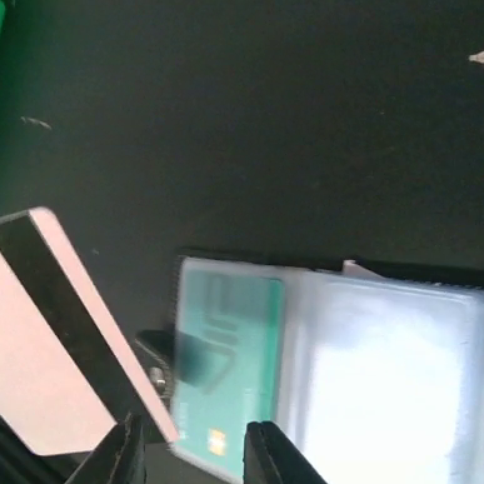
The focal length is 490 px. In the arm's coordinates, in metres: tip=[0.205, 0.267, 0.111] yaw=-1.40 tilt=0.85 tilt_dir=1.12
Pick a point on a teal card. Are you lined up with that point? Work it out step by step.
Teal card: pixel (228, 313)
Going straight down, the gripper lands at: (386, 374)
Gap right in the image ~ -0.069 m
Gap up in the image ~ 0.017 m
Image right, in the arm's axes = (cos(yaw), sin(yaw)) = (cos(-1.40), sin(-1.40)) = (0.170, -0.985)
Image up, in the arm's axes = (-sin(yaw), cos(yaw)) = (0.985, 0.170)
Move = gap right * image right + gap up * image up = -0.069 * (0.170, -0.985) + 0.017 * (0.985, 0.170) = (0.005, 0.071) m
Target = tip + move = (0.205, 0.267) + (0.005, 0.071) = (0.210, 0.338) m
Length of the move = sqrt(0.005**2 + 0.071**2) = 0.071 m
Lined up (within 0.02 m)? 0.071 >= 0.02, so no
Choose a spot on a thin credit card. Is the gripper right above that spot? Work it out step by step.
Thin credit card: pixel (3, 287)
Going straight down, the gripper lands at: (386, 374)
Gap right in the image ~ -0.050 m
Gap up in the image ~ 0.031 m
Image right, in the arm's axes = (cos(yaw), sin(yaw)) = (cos(-1.40), sin(-1.40)) = (0.170, -0.985)
Image up, in the arm's axes = (-sin(yaw), cos(yaw)) = (0.985, 0.170)
Move = gap right * image right + gap up * image up = -0.050 * (0.170, -0.985) + 0.031 * (0.985, 0.170) = (0.022, 0.055) m
Target = tip + move = (0.205, 0.267) + (0.022, 0.055) = (0.227, 0.322) m
Length of the move = sqrt(0.022**2 + 0.055**2) = 0.059 m
Lined up (within 0.02 m)? 0.059 >= 0.02, so no
